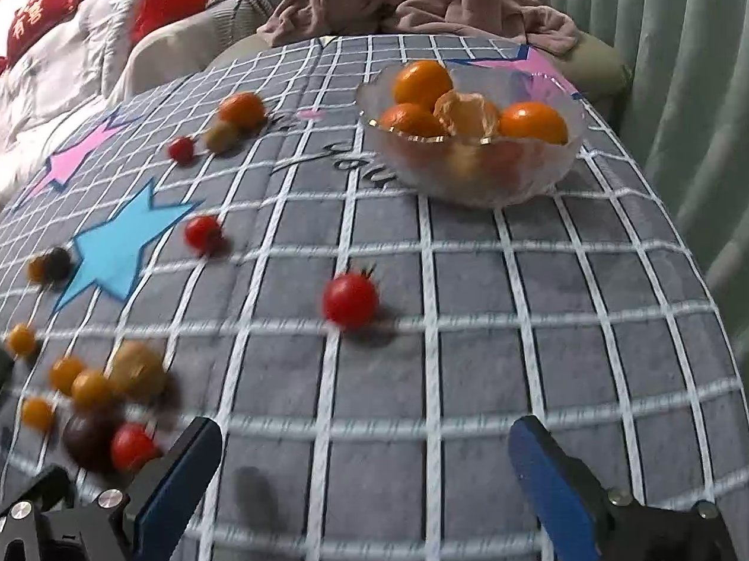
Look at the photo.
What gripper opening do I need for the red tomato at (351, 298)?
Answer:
I'd estimate 0.021 m.
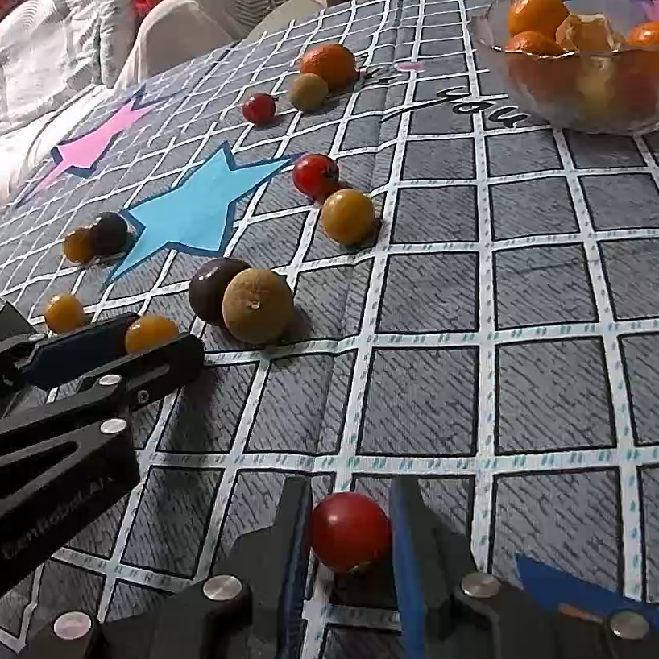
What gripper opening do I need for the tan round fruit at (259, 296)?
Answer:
I'd estimate 0.025 m.
